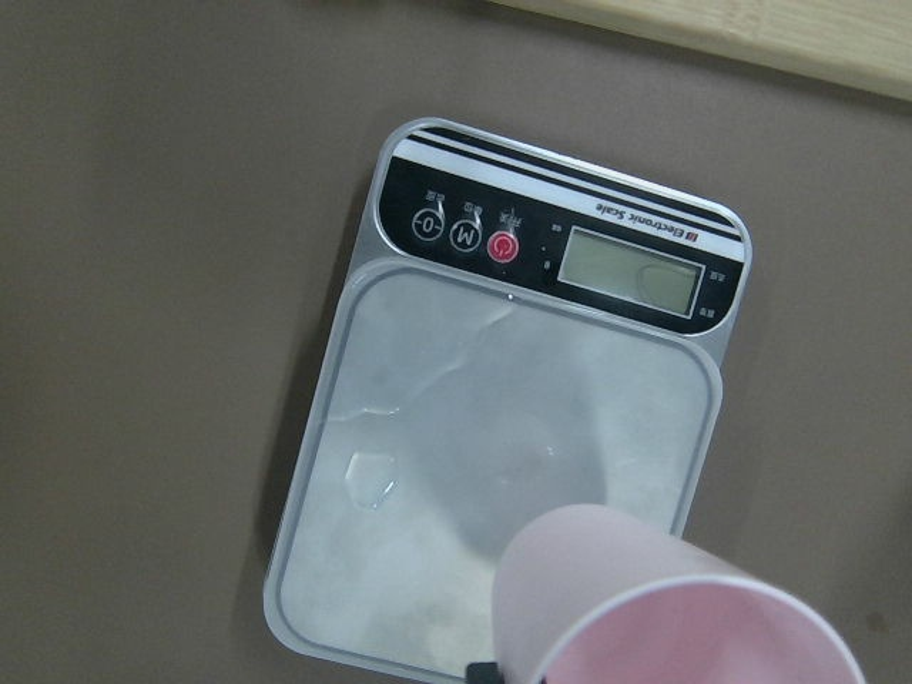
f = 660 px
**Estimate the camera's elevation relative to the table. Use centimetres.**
approximately 27 cm

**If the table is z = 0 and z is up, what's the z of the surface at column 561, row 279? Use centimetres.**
approximately 2 cm

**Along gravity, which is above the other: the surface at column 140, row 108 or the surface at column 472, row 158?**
the surface at column 472, row 158

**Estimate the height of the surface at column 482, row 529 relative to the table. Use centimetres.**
approximately 4 cm

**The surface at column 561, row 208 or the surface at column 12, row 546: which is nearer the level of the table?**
the surface at column 12, row 546

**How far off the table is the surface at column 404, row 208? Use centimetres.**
approximately 2 cm

